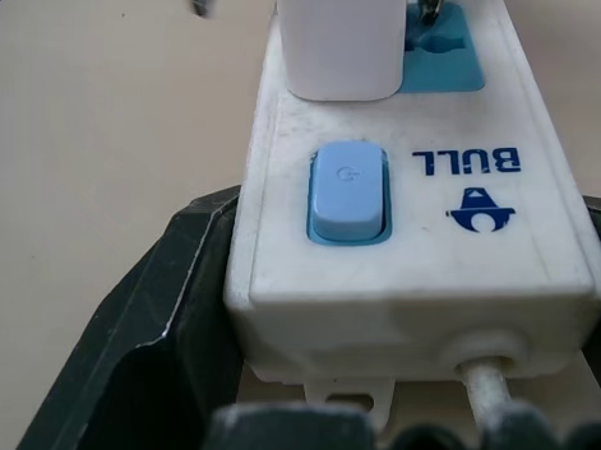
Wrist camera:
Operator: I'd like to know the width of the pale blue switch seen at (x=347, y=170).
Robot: 1.1 cm
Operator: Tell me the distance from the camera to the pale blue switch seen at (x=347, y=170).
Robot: 8.0 cm
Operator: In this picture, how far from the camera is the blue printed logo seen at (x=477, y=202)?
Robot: 7.9 cm
